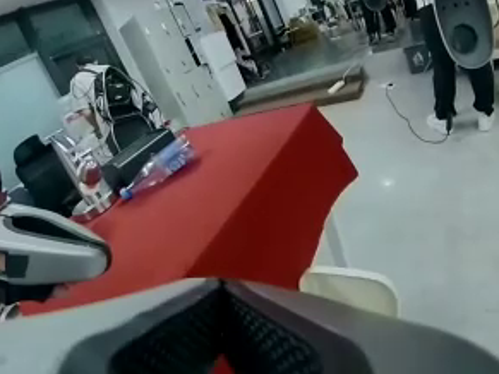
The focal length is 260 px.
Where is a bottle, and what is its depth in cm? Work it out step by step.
Pixel: (177, 153)
Opposite edges: (121, 196), (189, 145)
Apparent span = √((189 - 121)² + (196 - 145)²) = 85 px
Real span ≈ 23.1 cm
Distance from the camera = focal length · real span / apparent span = 260 · 23.1 / 85 = 70.7 cm
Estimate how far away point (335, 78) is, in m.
2.922
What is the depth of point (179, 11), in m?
3.288
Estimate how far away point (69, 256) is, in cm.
16.3
